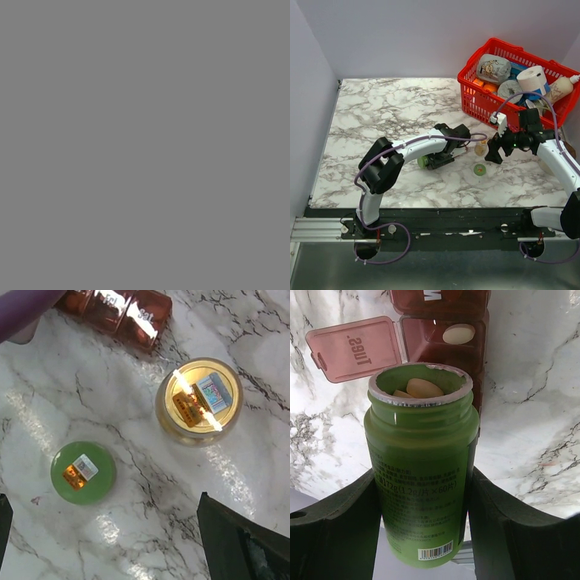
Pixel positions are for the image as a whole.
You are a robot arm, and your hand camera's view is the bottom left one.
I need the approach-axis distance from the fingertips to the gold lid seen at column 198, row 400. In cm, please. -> 5 cm
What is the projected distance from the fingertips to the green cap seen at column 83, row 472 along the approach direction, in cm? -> 8 cm
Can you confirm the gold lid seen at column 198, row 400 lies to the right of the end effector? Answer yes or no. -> Yes
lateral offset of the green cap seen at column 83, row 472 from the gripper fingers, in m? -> 0.02 m left
